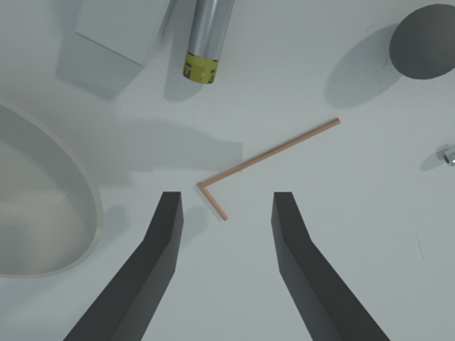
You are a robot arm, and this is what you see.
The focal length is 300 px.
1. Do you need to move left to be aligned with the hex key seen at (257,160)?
No.
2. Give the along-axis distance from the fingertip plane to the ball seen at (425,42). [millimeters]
14
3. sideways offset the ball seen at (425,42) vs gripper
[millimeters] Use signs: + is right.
71
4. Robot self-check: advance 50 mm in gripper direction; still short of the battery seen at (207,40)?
No.
